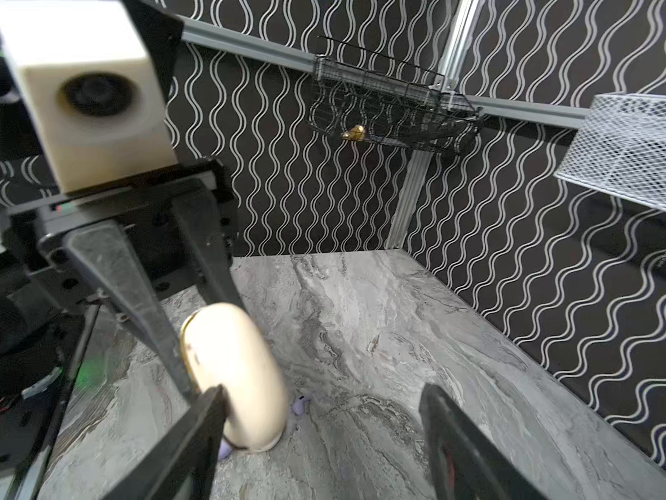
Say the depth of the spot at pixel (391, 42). 61.4 cm.
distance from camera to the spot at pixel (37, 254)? 12.2 cm.
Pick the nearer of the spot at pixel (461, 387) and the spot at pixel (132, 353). The spot at pixel (132, 353).
